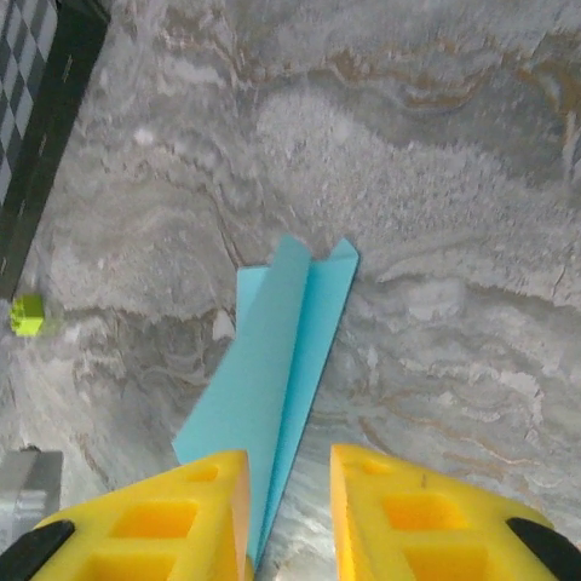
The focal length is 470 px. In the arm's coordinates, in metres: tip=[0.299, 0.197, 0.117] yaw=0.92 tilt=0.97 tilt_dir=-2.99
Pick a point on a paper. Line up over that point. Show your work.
Paper: pixel (254, 404)
Going straight down, the gripper lands at: (503, 423)
Gap right in the image ≈ -0.098 m
Gap up in the image ≈ 0.005 m
Image right, in the arm's axes = (cos(yaw), sin(yaw)) = (cos(0.92), sin(0.92)) = (0.606, 0.796)
Image up, in the arm's axes = (-sin(yaw), cos(yaw)) = (-0.796, 0.606)
Move = gap right × image right + gap up × image up = -0.098 × (0.606, 0.796) + 0.005 × (-0.796, 0.606) = (-0.063, -0.075) m
Goal = tip + move = (0.299, 0.197) + (-0.063, -0.075) = (0.236, 0.122) m
Length of the move = √((-0.063)² + (-0.075)²) = 0.098 m
Lined up before moving (within 0.02 m)? 0.098 ≥ 0.02, so no
